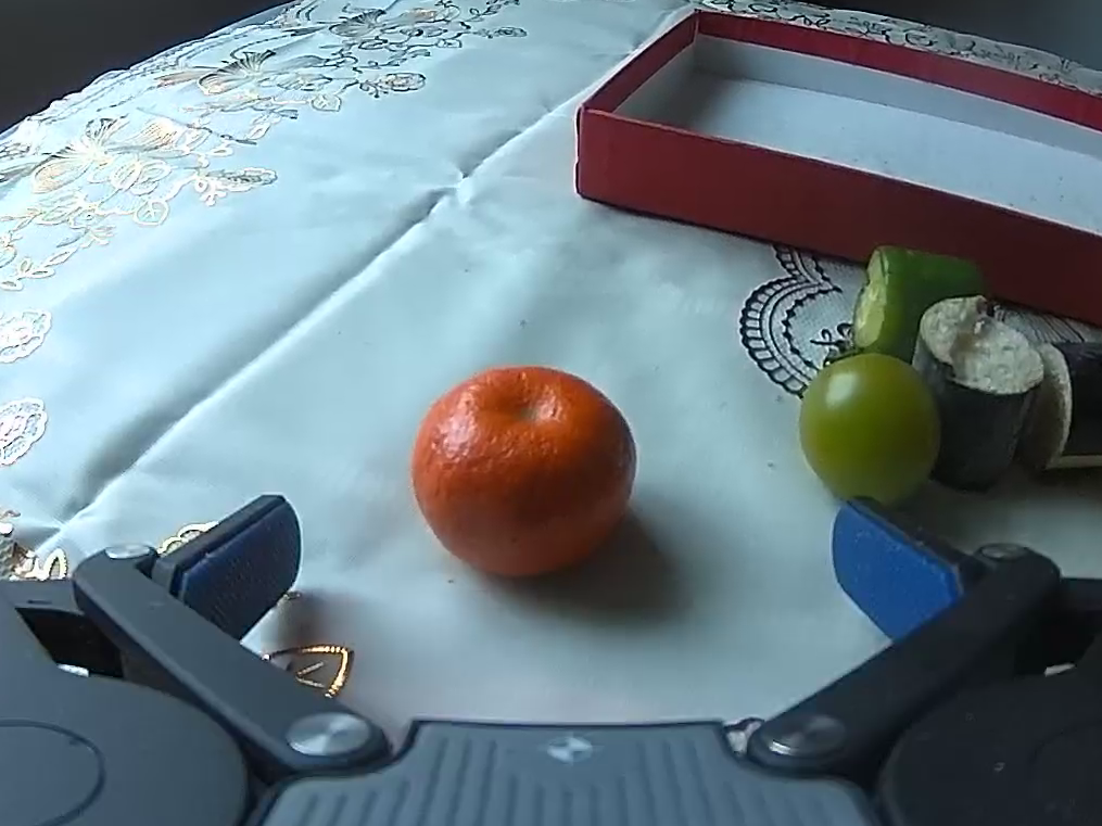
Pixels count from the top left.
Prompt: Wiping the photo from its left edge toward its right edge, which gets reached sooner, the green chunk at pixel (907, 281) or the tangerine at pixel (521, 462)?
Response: the tangerine

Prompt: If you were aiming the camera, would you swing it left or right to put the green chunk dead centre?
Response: right

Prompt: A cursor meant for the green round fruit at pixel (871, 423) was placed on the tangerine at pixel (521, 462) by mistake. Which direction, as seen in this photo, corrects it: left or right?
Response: right

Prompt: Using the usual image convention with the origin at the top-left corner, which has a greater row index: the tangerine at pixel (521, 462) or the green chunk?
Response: the tangerine

